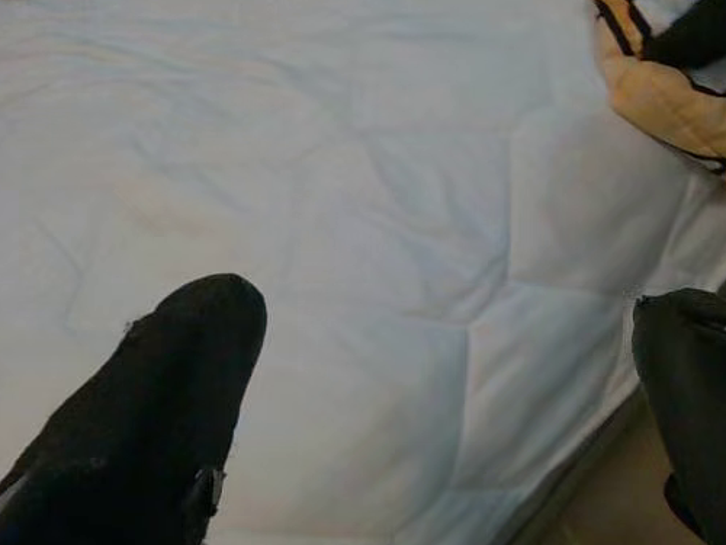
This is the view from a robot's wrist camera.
<question>Could you figure out which of pixel (623, 396) and pixel (286, 426) is farther away?</question>
<answer>Pixel (623, 396).</answer>
<question>How far from the camera would you say pixel (314, 239) is?</question>
<answer>32.8 centimetres.</answer>
<question>How far is pixel (687, 53) from where the picture was taken?</question>
<answer>30.7 centimetres.</answer>
<question>please estimate depth for pixel (543, 34)</question>
<answer>36.3 centimetres.</answer>
<question>Please estimate how far pixel (623, 396) lies from pixel (286, 426).</question>
<answer>21.7 centimetres.</answer>
